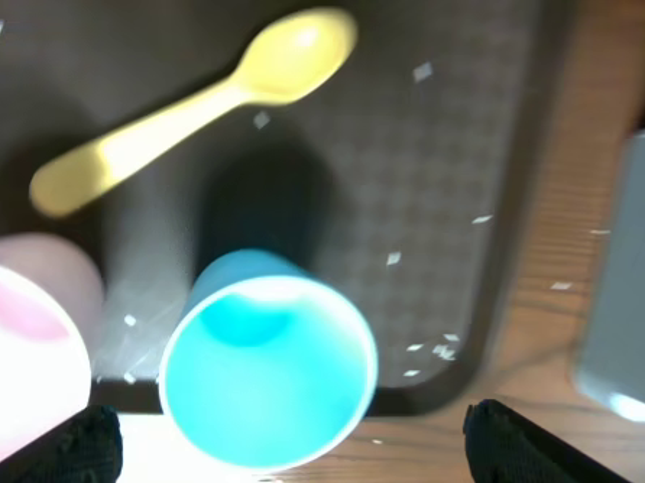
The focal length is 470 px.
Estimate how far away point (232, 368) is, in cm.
22.7
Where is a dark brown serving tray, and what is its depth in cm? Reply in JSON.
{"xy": [352, 187], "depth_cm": 24.2}
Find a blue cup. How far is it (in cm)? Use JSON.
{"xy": [268, 363], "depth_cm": 23.2}
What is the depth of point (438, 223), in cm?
25.7
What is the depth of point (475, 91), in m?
0.242
